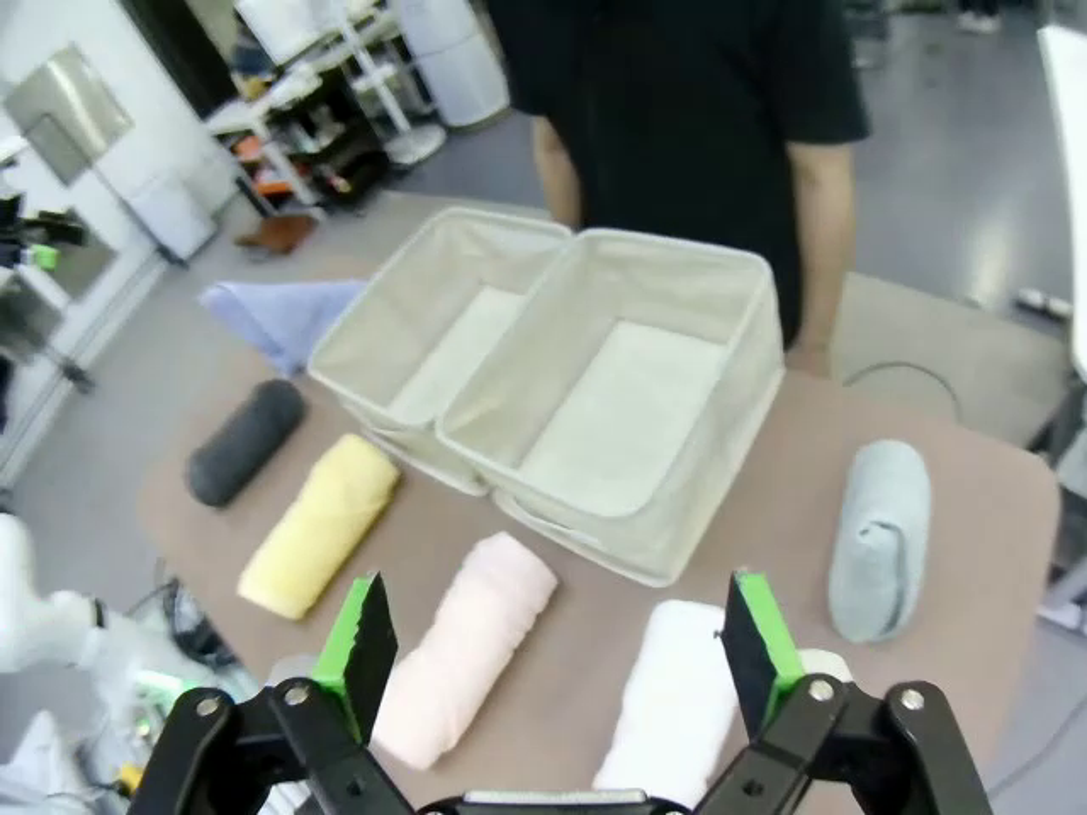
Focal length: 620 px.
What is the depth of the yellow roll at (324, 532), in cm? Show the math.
Real size ≈ 8.5 cm
Endpoints: (288, 508), (352, 551)
Size in the image = sqrt((352 - 288)^2 + (551 - 508)^2) = 77 px
Depth = focal length * real size / size in the image = 620 * 8.5 / 77 = 68.4 cm
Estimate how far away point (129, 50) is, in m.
2.74
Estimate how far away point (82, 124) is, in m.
2.71
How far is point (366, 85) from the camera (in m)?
2.73
